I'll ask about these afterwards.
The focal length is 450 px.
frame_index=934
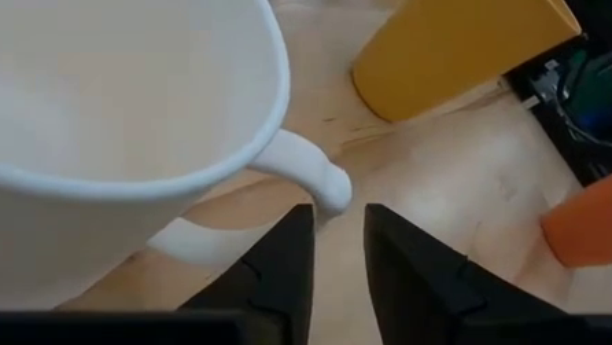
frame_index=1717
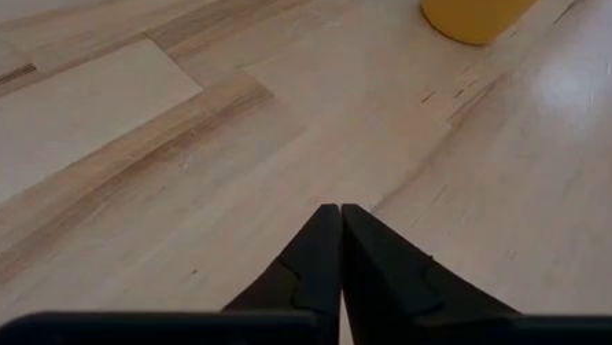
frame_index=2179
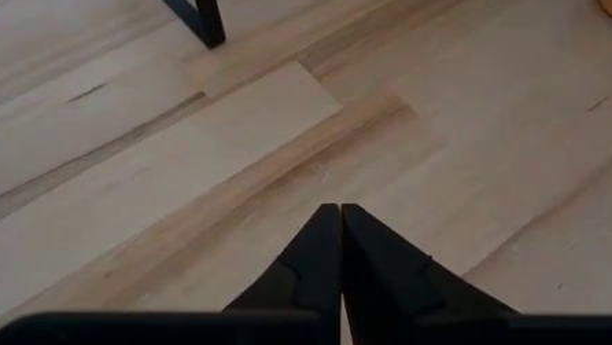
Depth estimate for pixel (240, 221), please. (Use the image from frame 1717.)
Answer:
~17.7 centimetres
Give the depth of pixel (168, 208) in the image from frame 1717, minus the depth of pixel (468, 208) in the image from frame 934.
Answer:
-16.8 centimetres
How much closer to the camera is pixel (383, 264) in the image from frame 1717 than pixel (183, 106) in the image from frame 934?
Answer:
4.8 centimetres
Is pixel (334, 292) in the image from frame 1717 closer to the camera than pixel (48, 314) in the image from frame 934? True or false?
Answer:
False
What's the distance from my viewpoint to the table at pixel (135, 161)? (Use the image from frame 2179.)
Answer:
~21.0 centimetres
